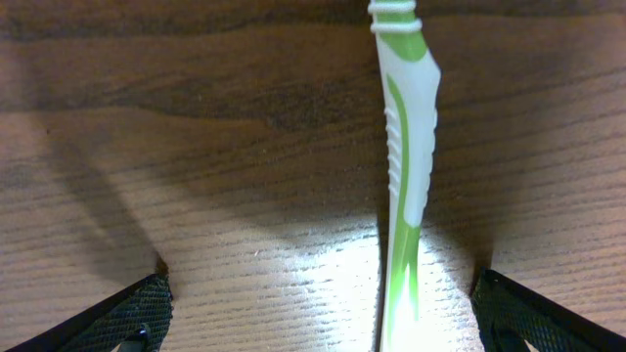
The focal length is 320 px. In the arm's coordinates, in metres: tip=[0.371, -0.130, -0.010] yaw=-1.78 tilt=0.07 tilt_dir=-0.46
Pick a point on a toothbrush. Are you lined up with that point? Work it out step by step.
Toothbrush: at (409, 69)
Where the gripper would land: (312, 289)
Offset right in the picture ≈ 0.020 m
Offset up in the picture ≈ 0.063 m
Picture right, in the arm's axes = (cos(yaw), sin(yaw)) = (cos(-1.78), sin(-1.78)) = (-0.208, -0.978)
Picture up, in the arm's axes = (-sin(yaw), cos(yaw)) = (0.978, -0.208)
Move = offset right × picture right + offset up × picture up = 0.020 × (-0.208, -0.978) + 0.063 × (0.978, -0.208) = (0.057, -0.033) m
Target = tip + move = (0.371, -0.130) + (0.057, -0.033) = (0.428, -0.163) m
Length of the move = √(0.057² + (-0.033)²) = 0.066 m
Lined up (within 0.02 m)? 0.066 ≥ 0.02, so no
